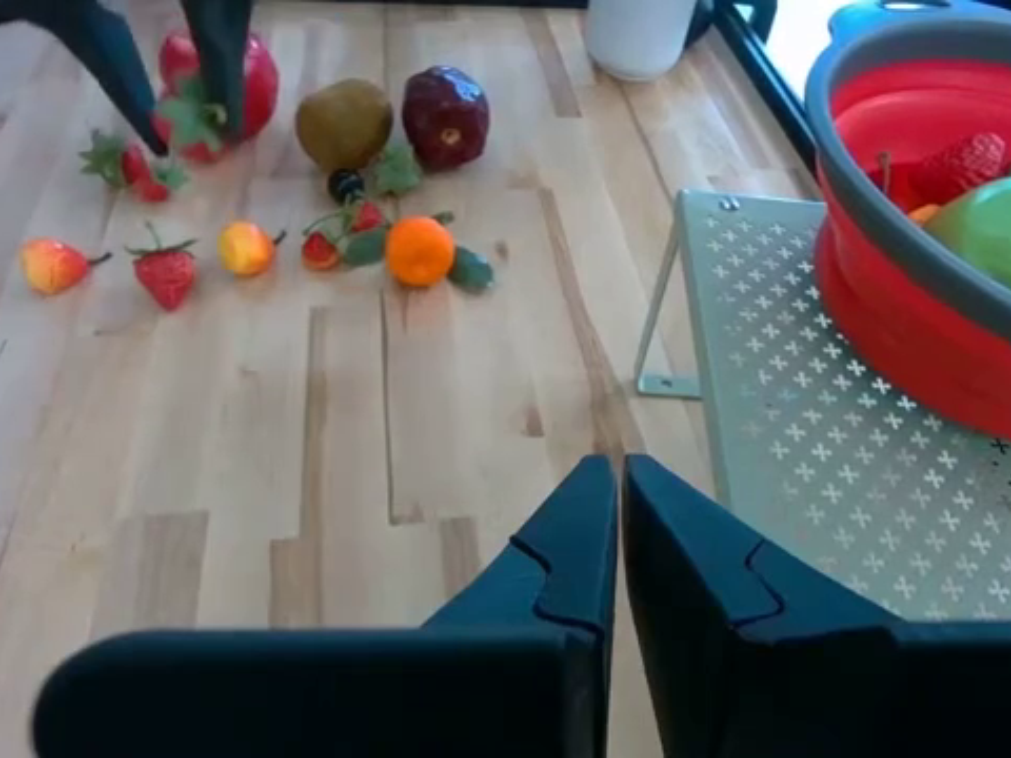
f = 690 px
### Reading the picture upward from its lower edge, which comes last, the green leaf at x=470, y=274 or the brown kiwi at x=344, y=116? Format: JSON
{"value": "the brown kiwi"}

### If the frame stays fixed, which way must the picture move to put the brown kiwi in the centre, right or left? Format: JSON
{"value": "right"}

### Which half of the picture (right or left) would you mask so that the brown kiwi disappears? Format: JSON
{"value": "left"}

